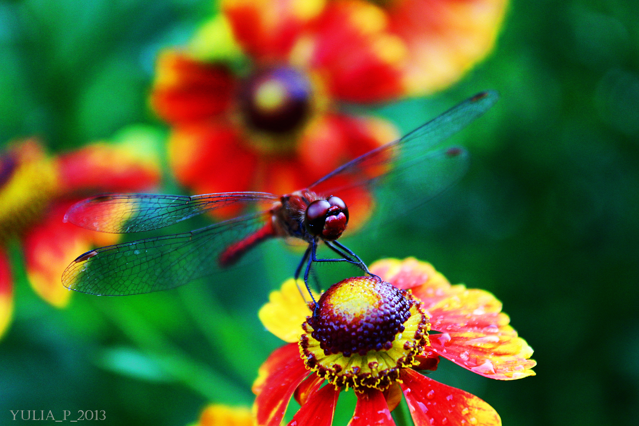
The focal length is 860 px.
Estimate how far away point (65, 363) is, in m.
0.156
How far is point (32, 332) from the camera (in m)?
0.160
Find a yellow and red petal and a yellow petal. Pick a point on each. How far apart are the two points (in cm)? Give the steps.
Yellow and red petal: pixel (480, 336), depth ≈ 9.6 cm
Yellow petal: pixel (286, 311), depth ≈ 10.7 cm
Difference across the image ≈ 2.2 cm
Depth difference = 10.7 - 9.6 = 1.1 cm
Total distance = √(difference across the image² + depth difference²) = √(2.2² + 1.1²) = 2.5 cm
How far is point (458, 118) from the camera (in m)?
0.130
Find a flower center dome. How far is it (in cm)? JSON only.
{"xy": [363, 334], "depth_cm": 9.6}
